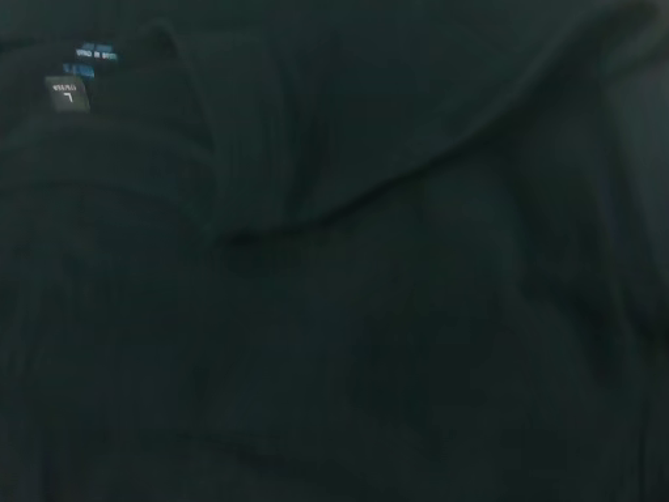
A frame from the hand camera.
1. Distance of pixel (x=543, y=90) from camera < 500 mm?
Yes.
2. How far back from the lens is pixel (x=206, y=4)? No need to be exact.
The camera is 332 mm from pixel (x=206, y=4).
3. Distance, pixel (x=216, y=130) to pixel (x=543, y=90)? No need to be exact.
Around 124 mm.
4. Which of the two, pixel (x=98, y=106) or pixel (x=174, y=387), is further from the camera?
Pixel (x=98, y=106), it's more distant.
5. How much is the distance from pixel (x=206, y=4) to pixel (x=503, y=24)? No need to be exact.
That's roughly 129 mm.
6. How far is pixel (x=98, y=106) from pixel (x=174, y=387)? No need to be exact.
It's about 132 mm.
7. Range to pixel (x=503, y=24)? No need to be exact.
The depth is 270 mm.
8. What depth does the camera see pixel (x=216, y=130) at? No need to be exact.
Pixel (x=216, y=130) sits about 307 mm away.
